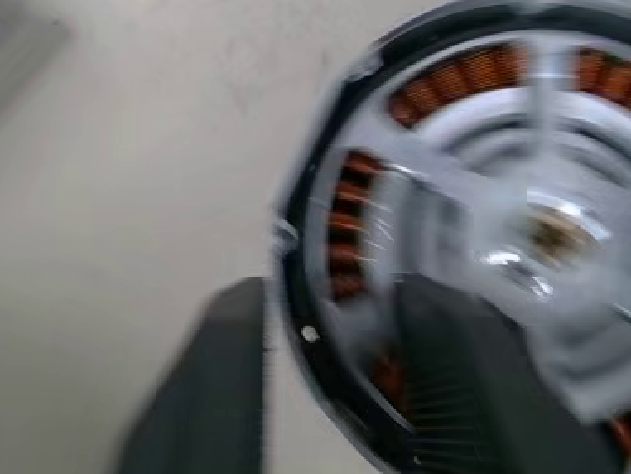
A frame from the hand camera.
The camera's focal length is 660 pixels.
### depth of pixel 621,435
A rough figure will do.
99 millimetres.

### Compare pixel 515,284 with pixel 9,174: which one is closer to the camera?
Pixel 515,284.

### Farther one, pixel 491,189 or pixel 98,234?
Pixel 98,234.

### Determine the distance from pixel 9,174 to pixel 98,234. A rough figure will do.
34 millimetres.

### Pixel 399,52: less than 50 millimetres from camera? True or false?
False.

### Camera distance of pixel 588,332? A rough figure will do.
99 millimetres.

